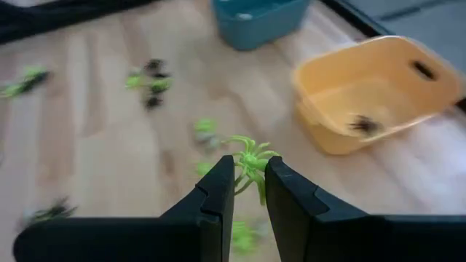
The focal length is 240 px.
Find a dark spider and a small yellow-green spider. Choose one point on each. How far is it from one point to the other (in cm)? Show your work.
Dark spider: at (365, 124), depth ≈ 27.2 cm
Small yellow-green spider: at (253, 160), depth ≈ 10.5 cm
Offset across the image ≈ 14.7 cm
Depth offset = 27.2 - 10.5 = 16.7 cm
Straight-line distance = sqrt(offset across the image^2 + depth offset^2) = sqrt(14.7^2 + 16.7^2) = 22.2 cm
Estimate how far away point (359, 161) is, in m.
0.253
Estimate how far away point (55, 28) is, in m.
0.440
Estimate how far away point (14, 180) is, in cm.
26.8
